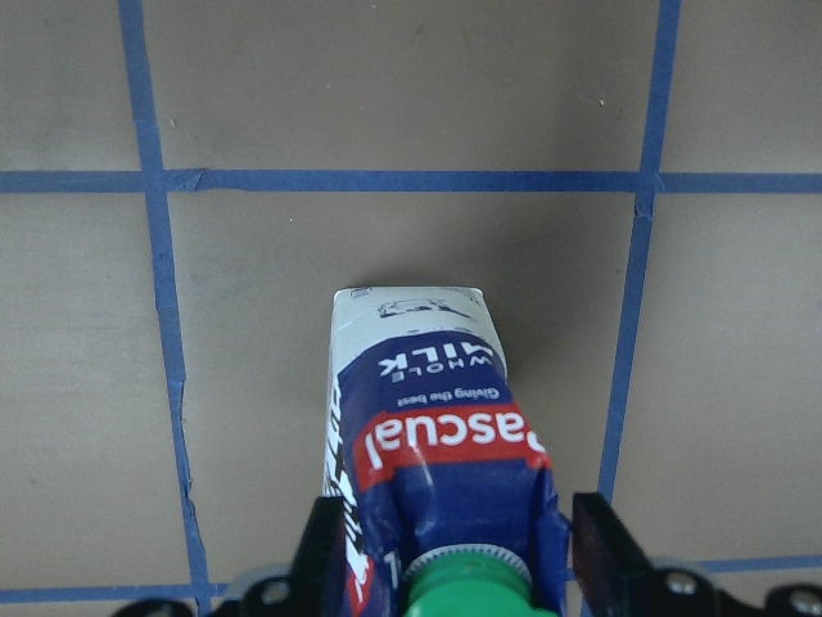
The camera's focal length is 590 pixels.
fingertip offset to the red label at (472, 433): 0 inches right / 1 inch up / 0 inches back
